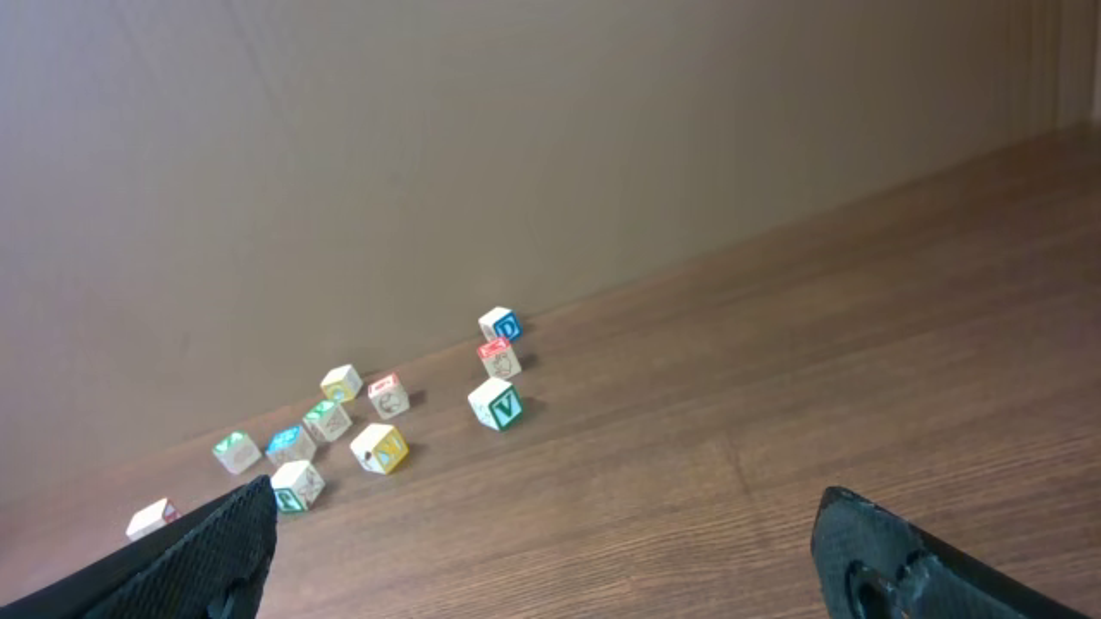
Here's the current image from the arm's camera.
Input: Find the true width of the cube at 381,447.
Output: 41 millimetres.
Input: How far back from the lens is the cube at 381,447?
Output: 461 millimetres.
